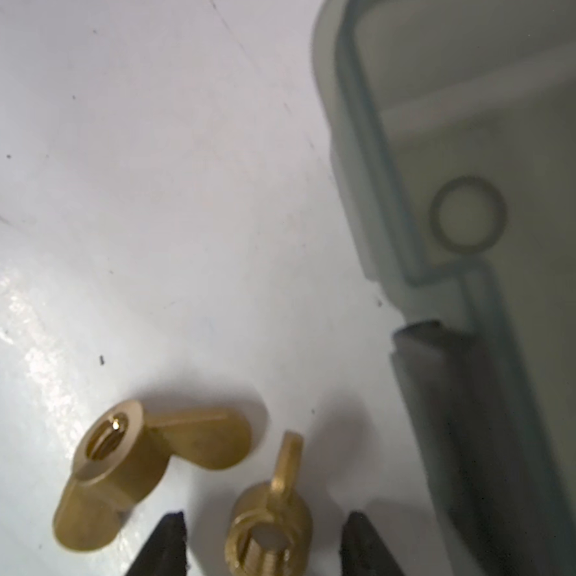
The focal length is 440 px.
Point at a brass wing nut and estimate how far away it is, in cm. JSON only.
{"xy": [126, 449], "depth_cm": 8.4}
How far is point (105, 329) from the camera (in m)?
0.101
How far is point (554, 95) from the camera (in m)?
0.089
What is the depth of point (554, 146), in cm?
8.9
